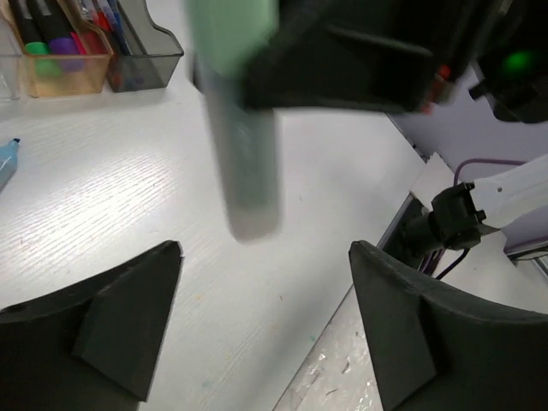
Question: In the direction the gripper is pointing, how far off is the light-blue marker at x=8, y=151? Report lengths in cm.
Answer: 15.4

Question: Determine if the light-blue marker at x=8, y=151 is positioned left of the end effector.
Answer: yes

